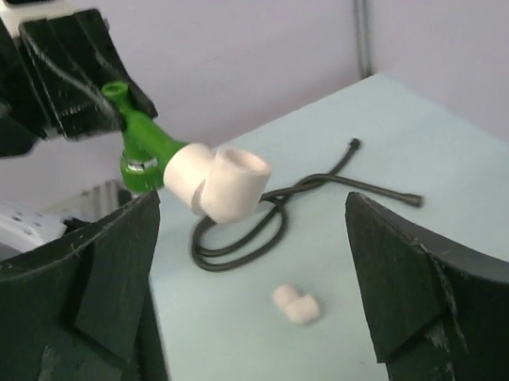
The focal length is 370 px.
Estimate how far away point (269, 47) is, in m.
0.877
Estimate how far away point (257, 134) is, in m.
0.901
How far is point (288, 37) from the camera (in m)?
0.879
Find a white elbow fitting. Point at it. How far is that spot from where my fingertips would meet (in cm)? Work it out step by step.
Where the fingertips would meet: at (252, 199), depth ≈ 14.9 cm
White elbow fitting: at (220, 183), depth ≈ 20.3 cm
Ahead = object depth − fingertip depth = 20.3 − 14.9 = 5.4 cm
Right of the fingertips ≈ -1.8 cm
Down from the fingertips ≈ -0.2 cm
Distance = √(ahead² + right² + down²) = √(5.4² + (-1.8)² + (-0.2)²) = 5.7 cm
